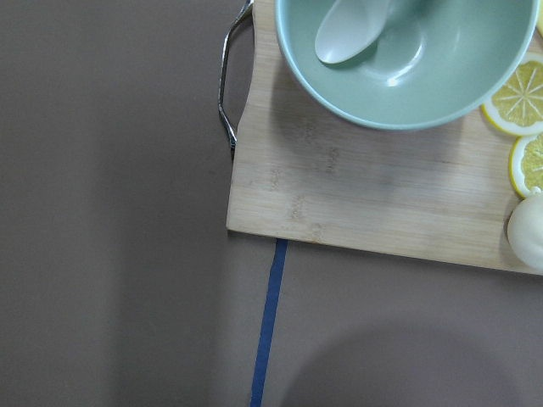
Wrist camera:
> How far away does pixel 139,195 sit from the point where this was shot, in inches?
about 12.2 in
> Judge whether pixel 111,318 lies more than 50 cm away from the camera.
no
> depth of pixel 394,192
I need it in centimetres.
about 29.0 cm
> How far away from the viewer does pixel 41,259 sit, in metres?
about 0.318 m
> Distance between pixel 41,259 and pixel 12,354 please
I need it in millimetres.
about 87 mm
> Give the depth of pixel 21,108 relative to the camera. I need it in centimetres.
about 30.8 cm
